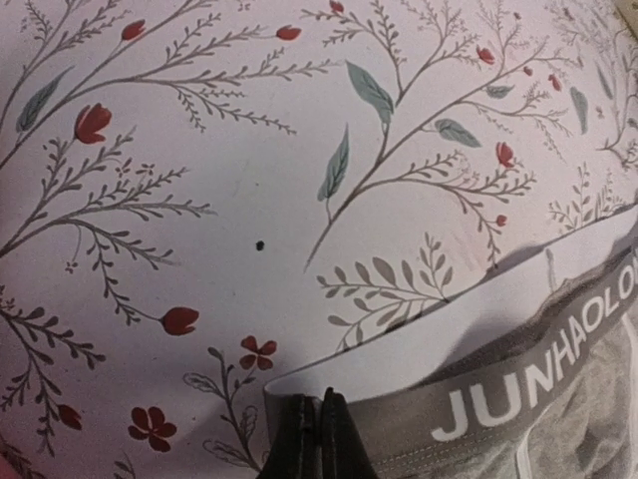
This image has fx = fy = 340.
In terms of distance to the camera, which is greater: the spot at (98,309) or the spot at (598,185)? Reply in plain English.
Of the spot at (98,309) and the spot at (598,185), the one farther from the camera is the spot at (598,185).
how far away is the spot at (598,185) from the spot at (98,309)
Use cm. Reply in plain English.
Straight-line distance, the spot at (98,309) to the spot at (598,185): 24.5 cm.
In this picture, how far from the camera is the spot at (298,50)? Use cm. Reply in plain English.
The z-distance from the camera to the spot at (298,50) is 11.6 cm.
